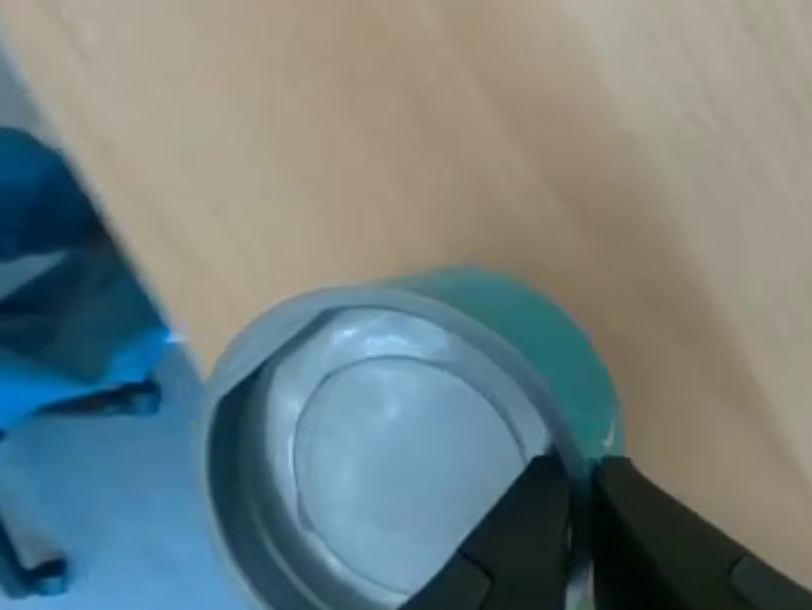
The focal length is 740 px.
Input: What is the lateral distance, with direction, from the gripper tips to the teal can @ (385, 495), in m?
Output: 0.03 m to the left
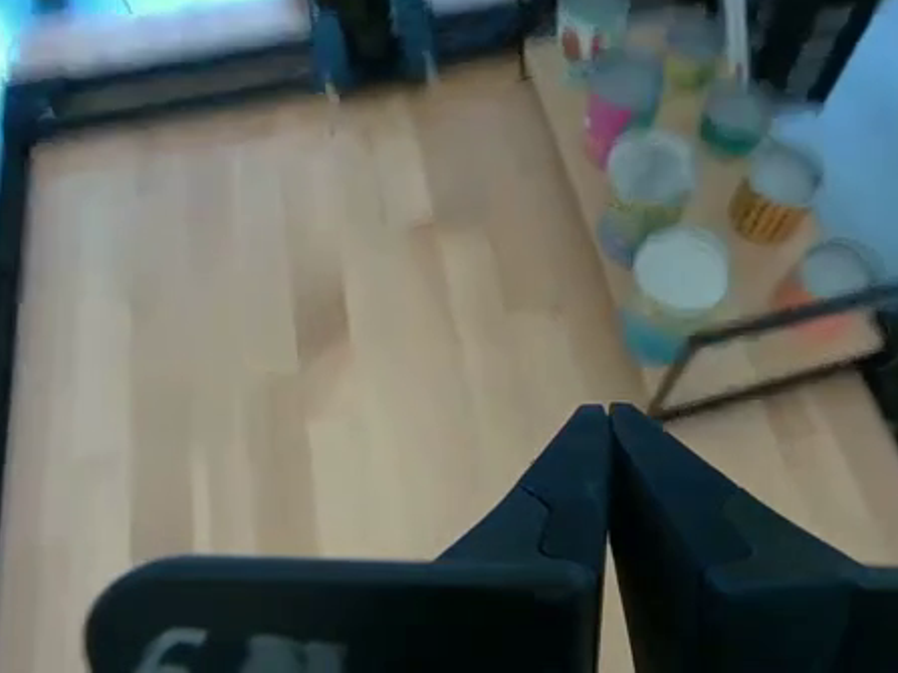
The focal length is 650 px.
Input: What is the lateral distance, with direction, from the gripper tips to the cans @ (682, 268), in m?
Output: 0.08 m to the right
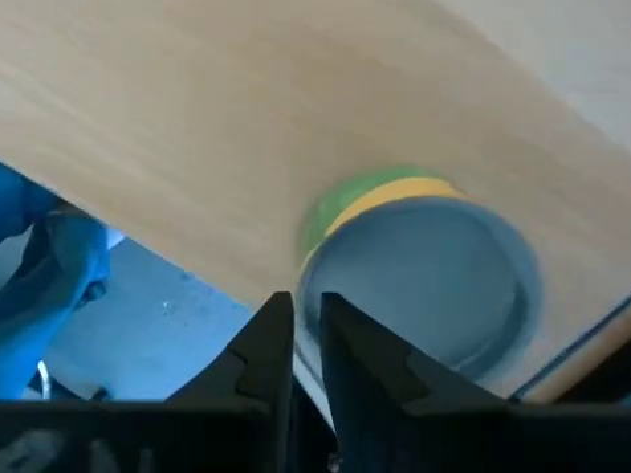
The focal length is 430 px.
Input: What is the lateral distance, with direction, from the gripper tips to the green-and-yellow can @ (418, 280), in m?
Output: 0.04 m to the right
